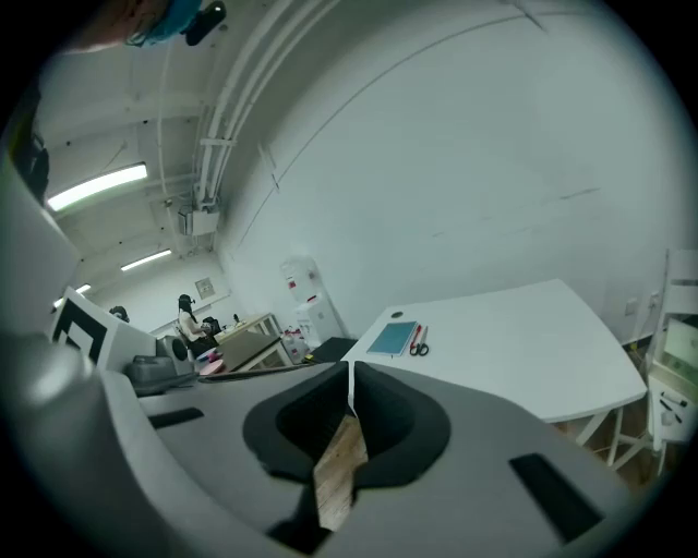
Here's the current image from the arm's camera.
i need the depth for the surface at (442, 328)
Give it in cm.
57.2 centimetres
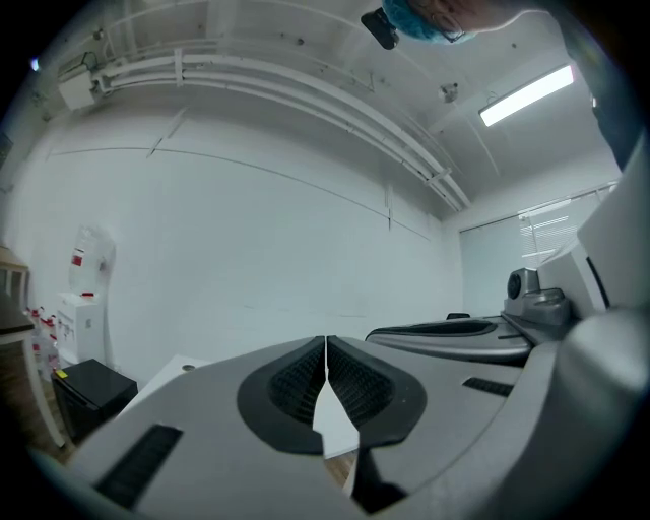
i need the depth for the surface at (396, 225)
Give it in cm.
167.7 centimetres
